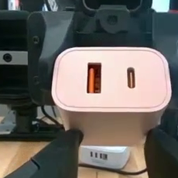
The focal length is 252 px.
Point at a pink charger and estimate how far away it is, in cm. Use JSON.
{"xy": [111, 78], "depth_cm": 9.6}
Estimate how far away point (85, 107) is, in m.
0.091
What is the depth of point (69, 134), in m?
0.097
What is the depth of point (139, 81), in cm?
9.4
